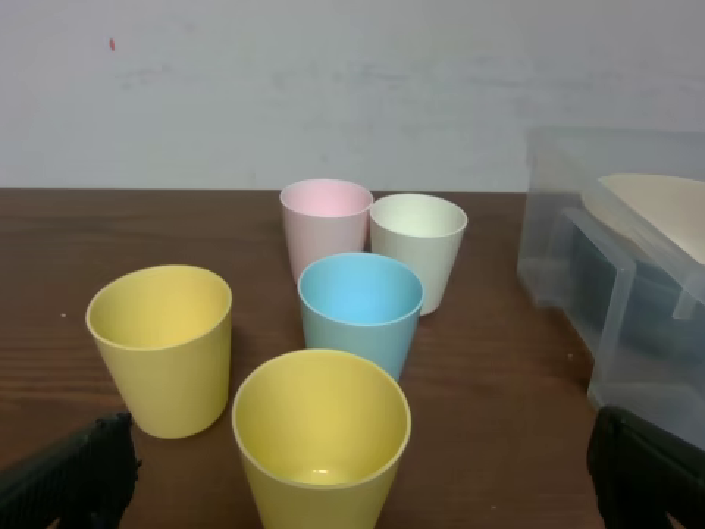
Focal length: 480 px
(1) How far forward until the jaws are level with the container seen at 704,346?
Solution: Still 0.12 metres.
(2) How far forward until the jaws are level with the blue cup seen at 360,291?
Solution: Still 0.21 metres.
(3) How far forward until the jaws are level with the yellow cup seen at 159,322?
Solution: Still 0.18 metres.
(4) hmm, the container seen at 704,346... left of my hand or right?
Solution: Right, no doubt.
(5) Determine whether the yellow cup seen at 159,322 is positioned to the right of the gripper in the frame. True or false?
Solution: False
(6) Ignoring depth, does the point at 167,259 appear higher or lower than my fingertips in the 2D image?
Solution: The point at 167,259 is higher in the 2D image.
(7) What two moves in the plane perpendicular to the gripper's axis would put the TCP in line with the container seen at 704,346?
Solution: The alignment correction needed for the container seen at 704,346 in the tool frame is 0.18 metres to the right and 0.07 metres down.
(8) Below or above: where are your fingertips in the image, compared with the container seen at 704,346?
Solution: The fingertips appear below the container seen at 704,346 in the image.
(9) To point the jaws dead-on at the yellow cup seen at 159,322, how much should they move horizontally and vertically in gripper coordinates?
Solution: Shift 0.12 metres to the left and 0.09 metres down.
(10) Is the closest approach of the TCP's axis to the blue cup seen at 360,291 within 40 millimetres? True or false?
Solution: False
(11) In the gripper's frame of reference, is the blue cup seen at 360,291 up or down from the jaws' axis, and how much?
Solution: The up/down offset of the blue cup seen at 360,291 from the tool axis, in the gripper's own frame, is 0.09 metres down.
